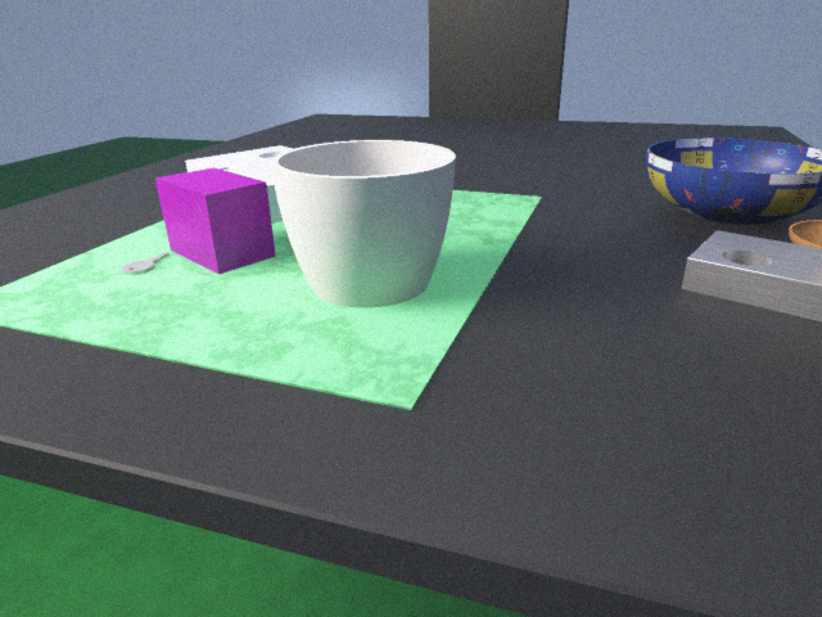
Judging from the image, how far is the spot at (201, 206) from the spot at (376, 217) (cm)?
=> 16.9
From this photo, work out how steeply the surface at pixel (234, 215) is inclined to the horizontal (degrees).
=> 90
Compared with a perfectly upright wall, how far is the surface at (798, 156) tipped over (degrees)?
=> 7
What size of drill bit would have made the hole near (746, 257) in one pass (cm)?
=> 3.2
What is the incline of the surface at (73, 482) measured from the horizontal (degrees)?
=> 90
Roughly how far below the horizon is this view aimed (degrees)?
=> 26
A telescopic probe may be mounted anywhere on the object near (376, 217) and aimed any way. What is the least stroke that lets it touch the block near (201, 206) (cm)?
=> 4.3
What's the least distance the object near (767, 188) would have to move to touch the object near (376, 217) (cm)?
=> 25.0
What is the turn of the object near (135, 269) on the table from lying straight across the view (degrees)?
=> 70
